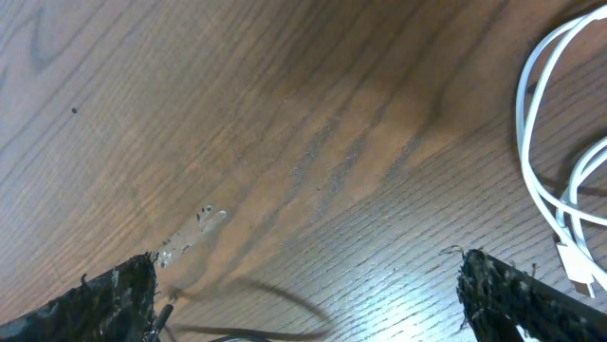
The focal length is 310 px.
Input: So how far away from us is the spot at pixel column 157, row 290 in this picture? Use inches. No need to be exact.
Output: around 10 in
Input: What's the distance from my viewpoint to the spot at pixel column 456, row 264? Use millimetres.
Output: around 160 mm
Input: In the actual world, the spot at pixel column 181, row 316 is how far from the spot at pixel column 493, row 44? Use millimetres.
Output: around 272 mm
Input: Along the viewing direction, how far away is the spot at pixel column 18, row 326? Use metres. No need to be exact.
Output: around 0.06 m
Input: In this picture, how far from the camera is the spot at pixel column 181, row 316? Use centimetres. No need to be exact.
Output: around 24 cm
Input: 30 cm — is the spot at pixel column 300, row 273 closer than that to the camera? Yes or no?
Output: yes
